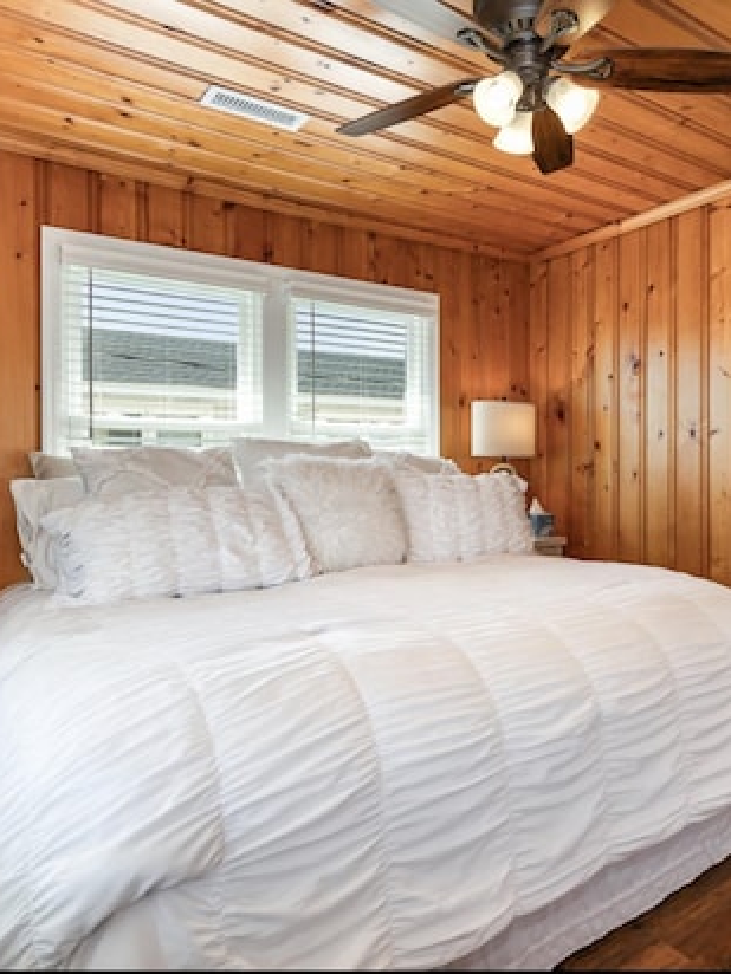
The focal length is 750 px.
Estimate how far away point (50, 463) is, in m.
2.82
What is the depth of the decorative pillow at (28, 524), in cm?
261.1
